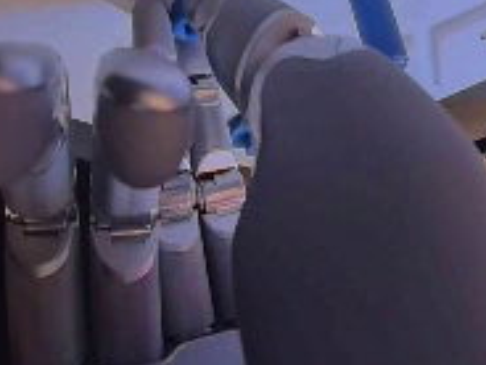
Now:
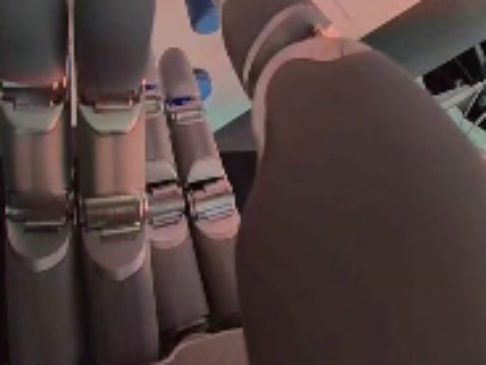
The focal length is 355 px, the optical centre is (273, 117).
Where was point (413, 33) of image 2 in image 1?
[479, 103]
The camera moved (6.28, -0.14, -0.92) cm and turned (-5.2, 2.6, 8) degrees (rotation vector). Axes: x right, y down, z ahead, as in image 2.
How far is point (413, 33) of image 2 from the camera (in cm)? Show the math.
Same point in image 1: (479, 103)
Lens distortion: too large to triangulate
Depth ~ 44.3 cm
